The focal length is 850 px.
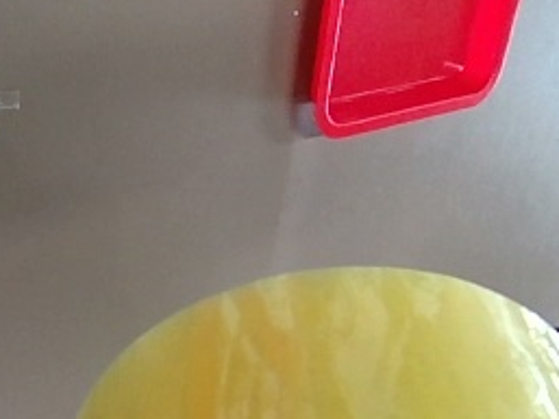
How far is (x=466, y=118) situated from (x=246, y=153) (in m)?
0.33

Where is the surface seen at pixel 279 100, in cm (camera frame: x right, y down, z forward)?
(-0.2, -9.2, 75.9)

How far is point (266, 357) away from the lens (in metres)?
0.13

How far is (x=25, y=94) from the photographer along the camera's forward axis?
57.4 centimetres

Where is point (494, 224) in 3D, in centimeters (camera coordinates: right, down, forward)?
(26.9, 2.3, 112.8)

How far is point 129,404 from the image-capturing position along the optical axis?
134mm

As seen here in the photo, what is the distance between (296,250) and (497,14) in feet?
1.01

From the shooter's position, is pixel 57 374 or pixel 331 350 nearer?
pixel 331 350

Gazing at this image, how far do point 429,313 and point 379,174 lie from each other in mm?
777

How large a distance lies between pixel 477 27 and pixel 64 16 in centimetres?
48.1

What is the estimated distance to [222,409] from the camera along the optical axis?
4.76 inches

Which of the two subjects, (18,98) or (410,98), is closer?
(18,98)

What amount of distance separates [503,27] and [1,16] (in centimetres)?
54.5

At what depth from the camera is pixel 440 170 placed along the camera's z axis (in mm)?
988

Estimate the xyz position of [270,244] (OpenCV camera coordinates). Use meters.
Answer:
(-0.010, 0.034, 0.822)

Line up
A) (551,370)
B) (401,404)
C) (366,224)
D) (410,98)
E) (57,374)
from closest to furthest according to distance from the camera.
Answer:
1. (401,404)
2. (551,370)
3. (57,374)
4. (410,98)
5. (366,224)

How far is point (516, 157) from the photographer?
1098mm

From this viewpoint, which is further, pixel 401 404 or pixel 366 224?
pixel 366 224

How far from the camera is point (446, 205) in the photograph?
102.5 cm

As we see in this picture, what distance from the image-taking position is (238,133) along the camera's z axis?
736 millimetres

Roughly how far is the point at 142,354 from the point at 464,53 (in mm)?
825

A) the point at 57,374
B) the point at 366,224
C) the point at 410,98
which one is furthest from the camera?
the point at 366,224

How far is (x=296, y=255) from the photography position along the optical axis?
85.6 centimetres
